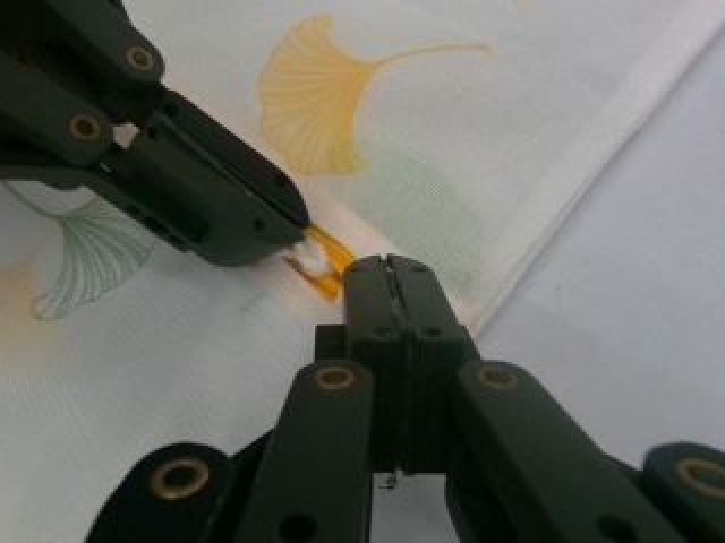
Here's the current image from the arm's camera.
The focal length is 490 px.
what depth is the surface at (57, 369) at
Along the camera's viewing axis, the surface at (57, 369) is 12.0 cm out.

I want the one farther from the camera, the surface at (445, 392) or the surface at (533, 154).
Between the surface at (445, 392) and the surface at (533, 154), the greater distance from the camera belongs to the surface at (533, 154).

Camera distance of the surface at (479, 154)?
Looking through the camera, the surface at (479, 154) is about 12.3 cm away.

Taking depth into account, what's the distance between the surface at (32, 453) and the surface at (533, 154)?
Measured in 3D, the distance from the surface at (32, 453) to the surface at (533, 154) is 14.0 cm.

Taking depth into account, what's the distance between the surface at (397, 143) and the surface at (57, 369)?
The distance of the surface at (397, 143) from the surface at (57, 369) is about 10.3 cm.

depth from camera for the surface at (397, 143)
The distance between the lens and the surface at (397, 143) is 12.7 cm.

